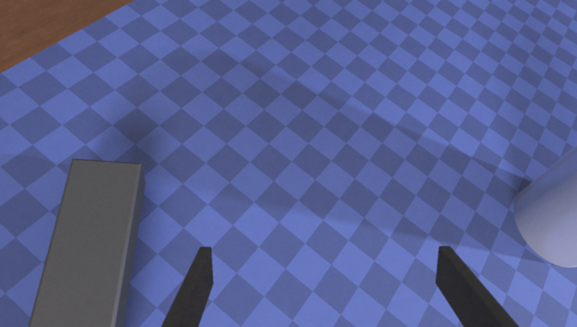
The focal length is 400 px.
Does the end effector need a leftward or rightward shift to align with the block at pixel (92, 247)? left
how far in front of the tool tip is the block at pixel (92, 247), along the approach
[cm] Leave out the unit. 4.7
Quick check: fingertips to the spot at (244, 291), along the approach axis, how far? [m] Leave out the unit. 0.069
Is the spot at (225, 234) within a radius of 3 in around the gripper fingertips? no
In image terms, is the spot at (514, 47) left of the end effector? no
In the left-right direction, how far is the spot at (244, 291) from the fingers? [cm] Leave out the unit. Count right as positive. -3.4
